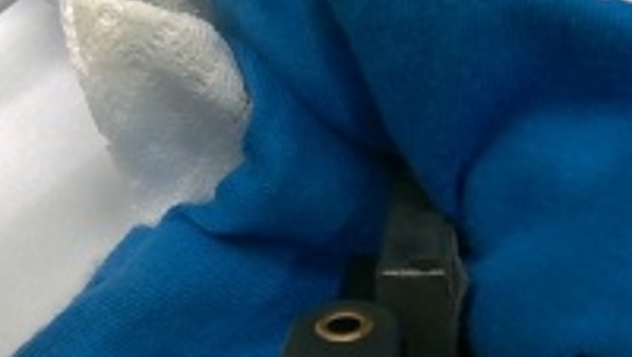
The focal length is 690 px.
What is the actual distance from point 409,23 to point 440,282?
0.99 inches

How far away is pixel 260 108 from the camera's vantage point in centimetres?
8.4

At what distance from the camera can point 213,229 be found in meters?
0.088

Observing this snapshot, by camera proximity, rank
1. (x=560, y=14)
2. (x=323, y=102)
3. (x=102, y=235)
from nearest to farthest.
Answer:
1. (x=560, y=14)
2. (x=323, y=102)
3. (x=102, y=235)

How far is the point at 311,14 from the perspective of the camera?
0.073 meters

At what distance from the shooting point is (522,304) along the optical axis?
63 millimetres

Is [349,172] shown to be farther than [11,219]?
No

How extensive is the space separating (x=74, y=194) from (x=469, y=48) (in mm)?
86

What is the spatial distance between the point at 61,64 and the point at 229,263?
0.063m

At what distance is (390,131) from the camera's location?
7.1 cm

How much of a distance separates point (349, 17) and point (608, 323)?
3.7cm

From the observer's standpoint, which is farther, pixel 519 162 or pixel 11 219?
pixel 11 219

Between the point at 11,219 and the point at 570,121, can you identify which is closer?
the point at 570,121

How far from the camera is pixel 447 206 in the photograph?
72mm

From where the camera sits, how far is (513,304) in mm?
63

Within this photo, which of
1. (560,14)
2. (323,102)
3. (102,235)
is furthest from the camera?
(102,235)

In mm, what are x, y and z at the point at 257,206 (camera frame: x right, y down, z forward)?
(-7, 3, 85)

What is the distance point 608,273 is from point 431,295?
1.8 centimetres

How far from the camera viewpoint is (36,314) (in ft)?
0.395

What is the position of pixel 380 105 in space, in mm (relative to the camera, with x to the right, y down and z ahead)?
(7, -7, 70)

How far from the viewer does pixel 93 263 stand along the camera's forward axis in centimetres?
12.2

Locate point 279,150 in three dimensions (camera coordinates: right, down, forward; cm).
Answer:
(-0.4, -0.3, 8.3)
